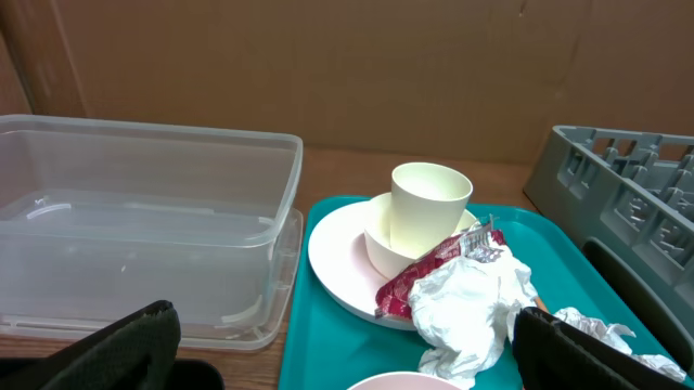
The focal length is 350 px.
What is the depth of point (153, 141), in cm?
38.6
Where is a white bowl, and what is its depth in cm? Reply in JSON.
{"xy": [392, 261], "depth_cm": 31.2}
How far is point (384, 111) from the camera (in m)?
0.586
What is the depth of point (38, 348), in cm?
25.4
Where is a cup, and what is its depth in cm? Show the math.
Position in the image: (423, 221)
Endpoints: (390, 209), (463, 211)
Size in pixels = √((463 - 390)² + (211 - 209)²) = 73 px
Physical size ≈ 6.4 cm
Distance from the camera = focal length × physical size / size in pixels = 350 × 6.4 / 73 = 30.7 cm
